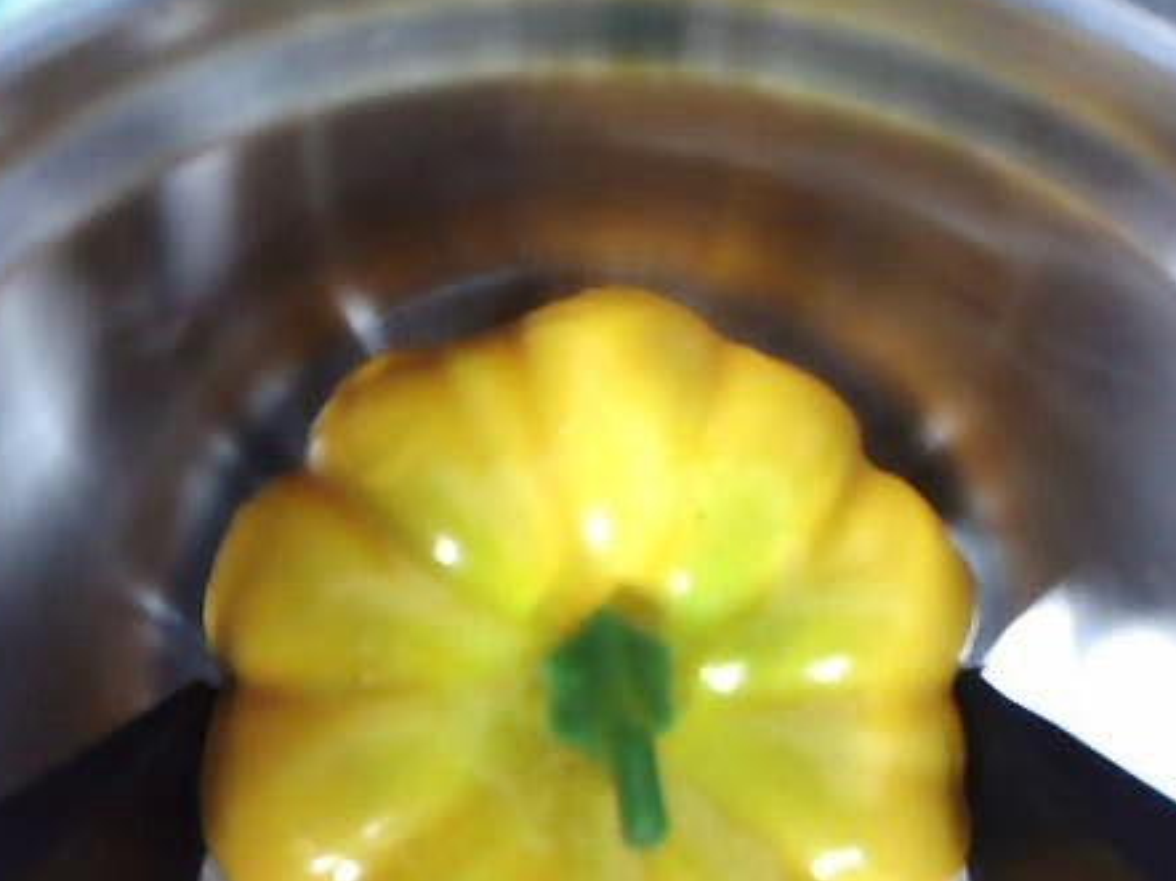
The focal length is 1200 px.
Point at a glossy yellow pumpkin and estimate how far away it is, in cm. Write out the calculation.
Pixel: (591, 669)
Edge pixels: (231, 674), (947, 685)
Span in the image = sqrt((947 - 231)^2 + (685 - 674)^2) = 716 px
True span ≈ 6.2 cm
Distance from the camera = focal length * true span / span in the image = 1200 * 6.2 / 716 = 10.4 cm
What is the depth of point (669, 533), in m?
0.10
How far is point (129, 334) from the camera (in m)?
0.12
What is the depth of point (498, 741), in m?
0.10
